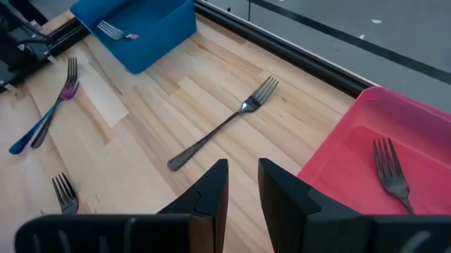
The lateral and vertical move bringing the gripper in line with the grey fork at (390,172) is 18.1 centimeters right and 8.4 centimeters down.
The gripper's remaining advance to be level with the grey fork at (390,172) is 13.2 centimeters.
